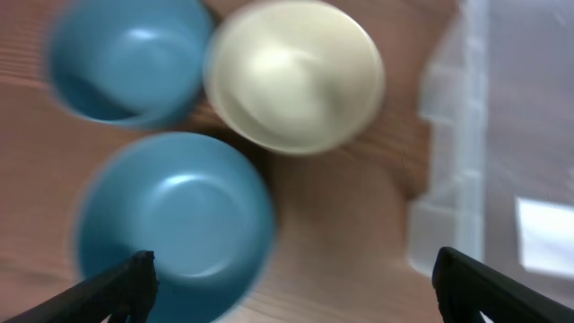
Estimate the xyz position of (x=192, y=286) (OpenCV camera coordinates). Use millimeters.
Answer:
(-96, 122, 285)

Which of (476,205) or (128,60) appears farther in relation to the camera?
(128,60)

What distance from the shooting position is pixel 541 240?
12.16 inches

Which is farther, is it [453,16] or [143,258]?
[453,16]

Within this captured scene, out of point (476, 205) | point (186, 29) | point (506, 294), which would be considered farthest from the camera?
point (186, 29)

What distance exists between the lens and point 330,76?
35.2 cm

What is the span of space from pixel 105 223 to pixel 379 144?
292 millimetres

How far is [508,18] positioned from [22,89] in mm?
622

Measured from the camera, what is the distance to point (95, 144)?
0.328 meters

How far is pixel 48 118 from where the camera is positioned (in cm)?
33.6

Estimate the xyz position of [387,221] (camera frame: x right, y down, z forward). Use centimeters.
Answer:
(10.4, 6.3, 31.1)

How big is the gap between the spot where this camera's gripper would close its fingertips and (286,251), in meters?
0.213

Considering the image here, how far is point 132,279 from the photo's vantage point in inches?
3.22

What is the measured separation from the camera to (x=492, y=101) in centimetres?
35.1

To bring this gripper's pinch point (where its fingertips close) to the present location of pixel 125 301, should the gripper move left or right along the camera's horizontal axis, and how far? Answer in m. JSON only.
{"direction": "left", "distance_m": 0.044}

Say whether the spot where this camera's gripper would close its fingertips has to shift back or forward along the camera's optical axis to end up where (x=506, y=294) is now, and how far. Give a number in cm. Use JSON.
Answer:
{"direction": "back", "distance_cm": 3.1}

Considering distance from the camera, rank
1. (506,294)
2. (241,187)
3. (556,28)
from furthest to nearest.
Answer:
(556,28) → (241,187) → (506,294)

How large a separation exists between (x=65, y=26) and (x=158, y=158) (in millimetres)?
179

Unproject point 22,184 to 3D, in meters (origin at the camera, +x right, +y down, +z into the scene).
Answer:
(-0.291, 0.024, 0.314)

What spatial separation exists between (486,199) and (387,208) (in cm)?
11.3

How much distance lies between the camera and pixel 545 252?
30.6 cm

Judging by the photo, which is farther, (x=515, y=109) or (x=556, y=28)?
(x=556, y=28)

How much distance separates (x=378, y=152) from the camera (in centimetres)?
33.1

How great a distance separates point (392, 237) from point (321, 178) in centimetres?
9.6

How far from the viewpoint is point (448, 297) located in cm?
8.7

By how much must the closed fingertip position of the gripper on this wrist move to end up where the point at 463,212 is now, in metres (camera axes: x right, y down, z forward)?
(0.111, -0.002, 0.088)

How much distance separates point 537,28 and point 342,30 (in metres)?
0.283
